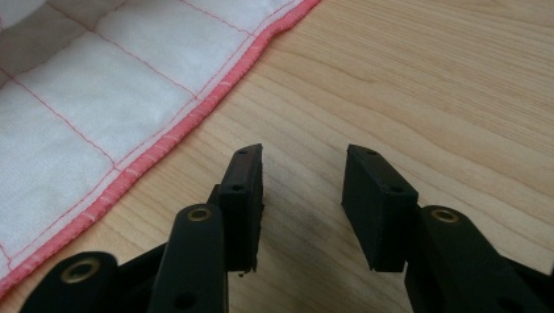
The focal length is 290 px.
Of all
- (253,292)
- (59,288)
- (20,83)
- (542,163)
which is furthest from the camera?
(20,83)

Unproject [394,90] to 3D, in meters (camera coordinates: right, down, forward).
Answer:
(0.056, -0.032, 0.135)

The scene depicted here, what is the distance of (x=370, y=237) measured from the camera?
0.074m

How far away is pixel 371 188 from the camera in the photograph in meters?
0.073

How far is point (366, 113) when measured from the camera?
0.129 meters

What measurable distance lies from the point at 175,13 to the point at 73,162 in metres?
0.102

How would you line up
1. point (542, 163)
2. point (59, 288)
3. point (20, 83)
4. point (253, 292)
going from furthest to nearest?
point (20, 83) > point (542, 163) > point (253, 292) > point (59, 288)

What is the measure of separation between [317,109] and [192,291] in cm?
9.9

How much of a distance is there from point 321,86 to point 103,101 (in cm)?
10.5

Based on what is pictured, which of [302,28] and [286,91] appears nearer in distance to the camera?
[286,91]

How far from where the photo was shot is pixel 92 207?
0.108 m

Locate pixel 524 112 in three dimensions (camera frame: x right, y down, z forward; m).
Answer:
(0.111, -0.020, 0.128)

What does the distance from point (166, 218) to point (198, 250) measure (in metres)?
0.057

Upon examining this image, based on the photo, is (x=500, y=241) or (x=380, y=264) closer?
(x=380, y=264)

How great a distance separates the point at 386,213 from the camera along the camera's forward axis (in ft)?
0.223

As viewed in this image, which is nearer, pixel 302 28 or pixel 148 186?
pixel 148 186

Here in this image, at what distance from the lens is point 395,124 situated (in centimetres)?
12.6

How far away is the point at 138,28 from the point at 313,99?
109 mm

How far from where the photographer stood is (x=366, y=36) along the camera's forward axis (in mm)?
154

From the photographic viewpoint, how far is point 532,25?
15.5 cm

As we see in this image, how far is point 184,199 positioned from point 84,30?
0.412 feet

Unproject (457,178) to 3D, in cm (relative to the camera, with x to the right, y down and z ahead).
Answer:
(7.1, 0.9, 11.3)

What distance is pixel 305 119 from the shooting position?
128mm
